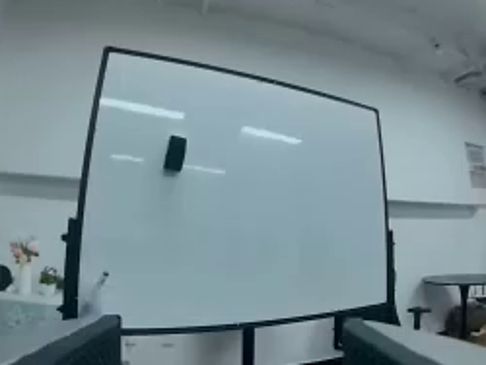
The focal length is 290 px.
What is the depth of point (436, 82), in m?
3.087
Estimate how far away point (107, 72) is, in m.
0.915
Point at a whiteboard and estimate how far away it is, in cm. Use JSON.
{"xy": [234, 208], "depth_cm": 96.7}
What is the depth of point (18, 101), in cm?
193.7
